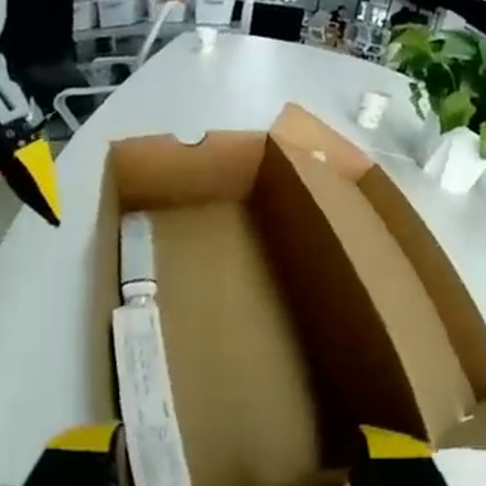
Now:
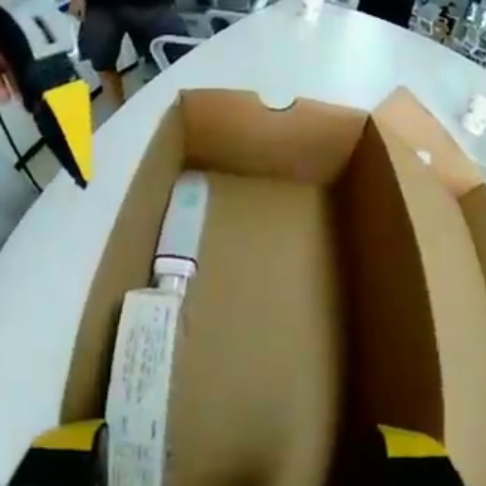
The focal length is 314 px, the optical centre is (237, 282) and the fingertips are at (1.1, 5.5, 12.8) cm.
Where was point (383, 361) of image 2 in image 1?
[329, 322]
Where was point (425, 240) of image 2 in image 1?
[338, 224]
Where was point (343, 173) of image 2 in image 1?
[256, 186]
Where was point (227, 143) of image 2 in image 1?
[156, 181]
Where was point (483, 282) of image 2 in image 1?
[400, 248]
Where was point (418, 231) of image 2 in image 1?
[330, 218]
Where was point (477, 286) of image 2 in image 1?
[395, 252]
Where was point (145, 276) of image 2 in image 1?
[118, 300]
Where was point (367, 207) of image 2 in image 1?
[281, 209]
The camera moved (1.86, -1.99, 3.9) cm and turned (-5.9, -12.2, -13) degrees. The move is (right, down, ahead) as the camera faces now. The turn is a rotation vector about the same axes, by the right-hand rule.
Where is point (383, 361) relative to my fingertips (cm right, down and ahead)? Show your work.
Same point in image 1: (329, 322)
Lens distortion: too large to triangulate
Depth ≈ 16.8 cm
Right of the camera ≈ 8.6 cm
Down from the camera ≈ 4.7 cm
From the fingertips = (right, down, depth) - fingertips = (8.6, 4.7, 16.8) - (1.1, 5.5, 12.8) = (7.5, -0.8, 4.0) cm
Is that point where the fingertips would close? no
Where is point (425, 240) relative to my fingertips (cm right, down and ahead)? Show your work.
Same point in image 1: (338, 224)
Lens distortion: too large to triangulate
Depth ≈ 15.8 cm
Right of the camera ≈ 10.9 cm
Down from the camera ≈ -2.4 cm
From the fingertips = (right, down, depth) - fingertips = (10.9, -2.4, 15.8) - (1.1, 5.5, 12.8) = (9.8, -7.9, 3.0) cm
Is that point where the fingertips would close? no
